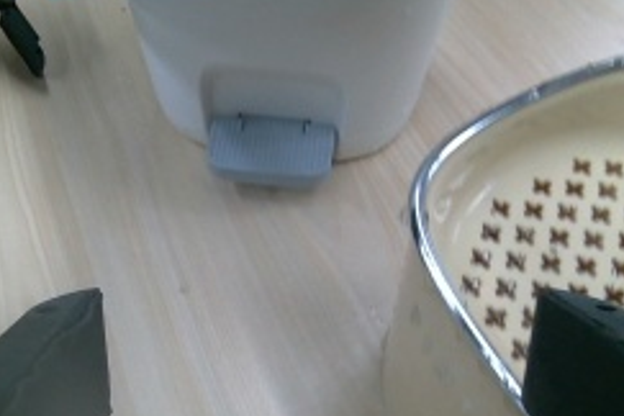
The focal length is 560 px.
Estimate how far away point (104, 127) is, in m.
0.351
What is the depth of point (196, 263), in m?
0.302
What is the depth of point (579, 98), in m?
0.188
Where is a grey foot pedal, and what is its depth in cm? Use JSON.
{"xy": [268, 150], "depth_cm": 29.9}
